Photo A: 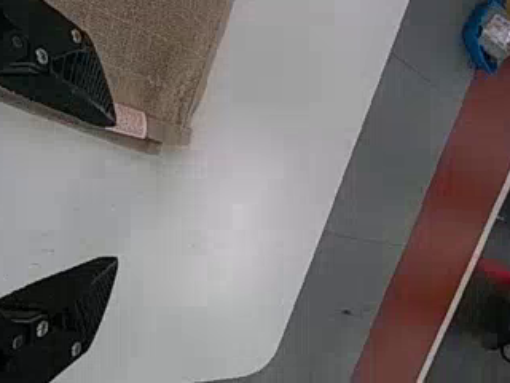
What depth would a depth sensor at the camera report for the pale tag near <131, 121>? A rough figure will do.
245 millimeters.
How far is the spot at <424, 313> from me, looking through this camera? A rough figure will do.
2371 millimeters.
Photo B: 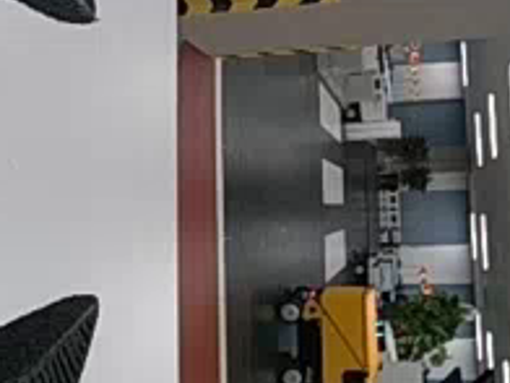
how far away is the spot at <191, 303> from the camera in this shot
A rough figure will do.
2781 millimeters.
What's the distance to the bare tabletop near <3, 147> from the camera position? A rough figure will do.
361 millimeters.
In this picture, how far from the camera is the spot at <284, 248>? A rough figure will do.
4789 millimeters.
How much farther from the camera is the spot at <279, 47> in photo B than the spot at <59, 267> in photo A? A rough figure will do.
2636 millimeters.
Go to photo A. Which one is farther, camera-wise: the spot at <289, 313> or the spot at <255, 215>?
The spot at <289, 313>.
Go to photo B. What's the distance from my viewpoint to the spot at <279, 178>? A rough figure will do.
4661 millimeters.
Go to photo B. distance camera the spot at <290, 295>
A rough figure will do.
4710 millimeters.
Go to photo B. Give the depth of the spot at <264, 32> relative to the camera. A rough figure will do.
2628 millimeters.
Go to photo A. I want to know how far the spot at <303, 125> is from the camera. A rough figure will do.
341 millimeters.
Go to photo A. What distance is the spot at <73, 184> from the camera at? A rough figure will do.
249 millimeters.
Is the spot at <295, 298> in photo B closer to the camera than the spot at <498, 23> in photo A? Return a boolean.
False
